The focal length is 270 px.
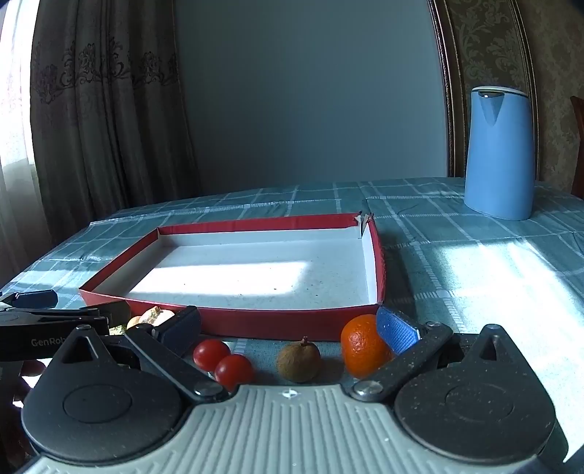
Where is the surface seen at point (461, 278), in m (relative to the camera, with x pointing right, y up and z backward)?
(0.177, -0.036, -0.240)

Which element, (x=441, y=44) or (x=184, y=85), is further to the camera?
(x=184, y=85)

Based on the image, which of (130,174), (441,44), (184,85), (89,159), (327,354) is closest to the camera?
(327,354)

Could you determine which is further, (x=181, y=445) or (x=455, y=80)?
(x=455, y=80)

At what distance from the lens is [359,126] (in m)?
1.009

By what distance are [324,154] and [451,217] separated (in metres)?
0.812

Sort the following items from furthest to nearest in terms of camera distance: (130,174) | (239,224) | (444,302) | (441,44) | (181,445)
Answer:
1. (130,174)
2. (441,44)
3. (239,224)
4. (444,302)
5. (181,445)

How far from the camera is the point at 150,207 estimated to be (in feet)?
2.258

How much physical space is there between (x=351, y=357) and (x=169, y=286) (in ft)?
0.759

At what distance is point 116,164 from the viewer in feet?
3.039

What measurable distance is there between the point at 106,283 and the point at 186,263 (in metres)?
0.114

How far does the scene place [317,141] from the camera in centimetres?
110.1

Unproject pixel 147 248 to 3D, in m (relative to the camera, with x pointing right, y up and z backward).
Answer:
(-0.213, -0.006, -0.377)

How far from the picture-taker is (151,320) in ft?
0.655

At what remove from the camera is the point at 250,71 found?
3.467 ft

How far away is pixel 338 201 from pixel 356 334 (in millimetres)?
393

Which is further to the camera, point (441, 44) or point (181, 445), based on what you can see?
point (441, 44)

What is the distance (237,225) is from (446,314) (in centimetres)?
28.9

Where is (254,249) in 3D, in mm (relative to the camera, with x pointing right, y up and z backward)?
(-45, -8, -361)

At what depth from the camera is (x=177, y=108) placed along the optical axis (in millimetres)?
1215

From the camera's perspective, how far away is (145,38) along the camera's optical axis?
2.969 ft

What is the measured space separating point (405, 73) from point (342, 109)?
309 millimetres

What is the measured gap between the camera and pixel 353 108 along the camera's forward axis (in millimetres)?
985
